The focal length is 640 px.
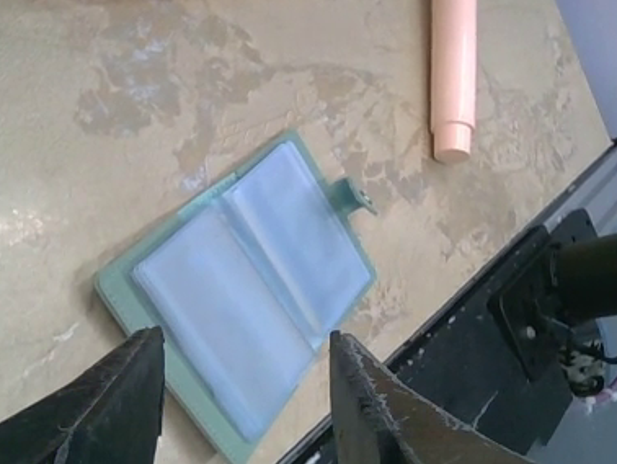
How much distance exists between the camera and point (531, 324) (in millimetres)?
480

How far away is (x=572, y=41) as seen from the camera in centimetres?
72.4

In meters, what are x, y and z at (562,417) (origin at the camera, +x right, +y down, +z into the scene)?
(0.193, 0.141, 0.489)

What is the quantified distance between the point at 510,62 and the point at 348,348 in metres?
0.526

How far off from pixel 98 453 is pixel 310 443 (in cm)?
25.1

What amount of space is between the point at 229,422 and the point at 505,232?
1.033ft

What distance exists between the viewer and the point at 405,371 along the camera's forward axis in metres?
0.385

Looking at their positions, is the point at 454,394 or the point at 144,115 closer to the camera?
the point at 144,115

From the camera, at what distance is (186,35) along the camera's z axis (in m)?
0.329

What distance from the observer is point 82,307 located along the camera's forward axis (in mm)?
257

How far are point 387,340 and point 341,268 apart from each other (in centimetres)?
5.9

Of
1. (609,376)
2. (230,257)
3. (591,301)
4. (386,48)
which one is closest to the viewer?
(230,257)

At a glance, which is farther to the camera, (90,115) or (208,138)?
(208,138)

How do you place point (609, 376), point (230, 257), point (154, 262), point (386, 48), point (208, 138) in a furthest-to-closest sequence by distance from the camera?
point (609, 376)
point (386, 48)
point (208, 138)
point (230, 257)
point (154, 262)

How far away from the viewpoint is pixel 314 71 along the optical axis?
39.3 centimetres

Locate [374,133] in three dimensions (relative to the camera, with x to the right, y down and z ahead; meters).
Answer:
(0.043, -0.065, 0.422)

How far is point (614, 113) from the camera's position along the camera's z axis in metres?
0.736

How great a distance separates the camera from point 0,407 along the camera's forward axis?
226 mm

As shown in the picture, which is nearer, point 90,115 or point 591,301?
point 90,115

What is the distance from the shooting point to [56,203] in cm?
25.9

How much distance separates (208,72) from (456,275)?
226 mm

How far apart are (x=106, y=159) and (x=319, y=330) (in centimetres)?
13.7

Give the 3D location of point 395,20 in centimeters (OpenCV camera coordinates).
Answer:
(6.4, -15.5, 47.1)
